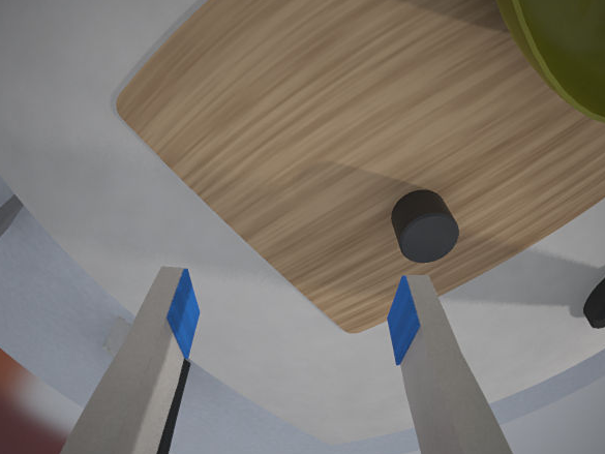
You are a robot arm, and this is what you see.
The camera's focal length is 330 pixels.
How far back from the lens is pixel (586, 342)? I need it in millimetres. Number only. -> 327
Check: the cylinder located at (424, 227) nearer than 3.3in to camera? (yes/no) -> no
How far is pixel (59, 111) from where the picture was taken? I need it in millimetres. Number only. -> 168
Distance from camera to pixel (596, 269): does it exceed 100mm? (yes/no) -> yes
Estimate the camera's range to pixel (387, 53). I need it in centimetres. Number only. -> 15.0
